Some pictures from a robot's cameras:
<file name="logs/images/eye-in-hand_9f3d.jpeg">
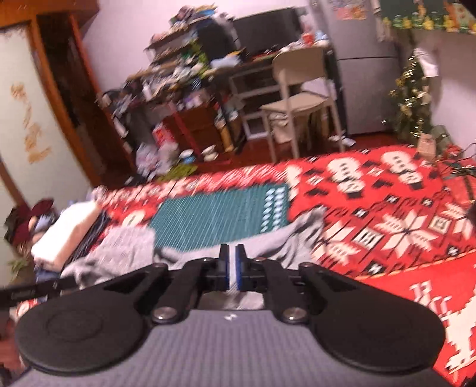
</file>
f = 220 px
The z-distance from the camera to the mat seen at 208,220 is four hundred thirteen millimetres.
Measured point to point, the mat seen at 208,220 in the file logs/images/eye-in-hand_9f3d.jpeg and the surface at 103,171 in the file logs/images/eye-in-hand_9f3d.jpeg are three thousand one hundred twenty-one millimetres apart.
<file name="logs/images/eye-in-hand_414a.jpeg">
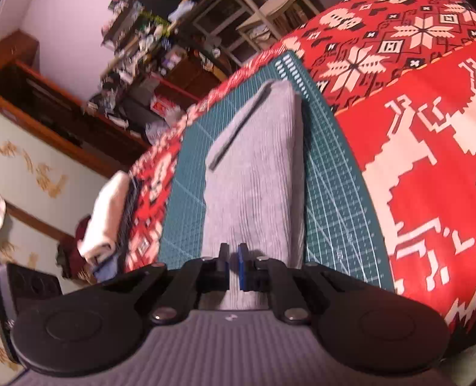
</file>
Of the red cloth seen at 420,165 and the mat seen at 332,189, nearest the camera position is the red cloth.
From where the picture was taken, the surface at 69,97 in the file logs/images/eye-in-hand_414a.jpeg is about one thousand six hundred eighty-six millimetres away.
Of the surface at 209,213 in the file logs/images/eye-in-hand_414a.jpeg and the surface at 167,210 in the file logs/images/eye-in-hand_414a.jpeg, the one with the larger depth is the surface at 167,210 in the file logs/images/eye-in-hand_414a.jpeg.
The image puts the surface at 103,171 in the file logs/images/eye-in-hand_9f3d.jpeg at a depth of two thousand nine hundred four millimetres.
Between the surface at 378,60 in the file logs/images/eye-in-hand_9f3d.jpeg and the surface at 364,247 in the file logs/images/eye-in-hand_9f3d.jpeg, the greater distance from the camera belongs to the surface at 378,60 in the file logs/images/eye-in-hand_9f3d.jpeg.
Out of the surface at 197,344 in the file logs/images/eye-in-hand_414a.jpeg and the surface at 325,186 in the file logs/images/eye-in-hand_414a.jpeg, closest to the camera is the surface at 197,344 in the file logs/images/eye-in-hand_414a.jpeg.
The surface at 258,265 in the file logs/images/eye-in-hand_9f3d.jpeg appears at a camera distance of ninety-five millimetres.
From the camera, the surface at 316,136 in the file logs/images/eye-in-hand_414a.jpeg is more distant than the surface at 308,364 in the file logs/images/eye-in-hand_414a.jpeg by one hundred seventy-eight millimetres.
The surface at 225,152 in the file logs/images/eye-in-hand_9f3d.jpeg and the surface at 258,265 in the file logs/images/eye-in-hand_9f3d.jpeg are one thousand nine hundred fifty-seven millimetres apart.
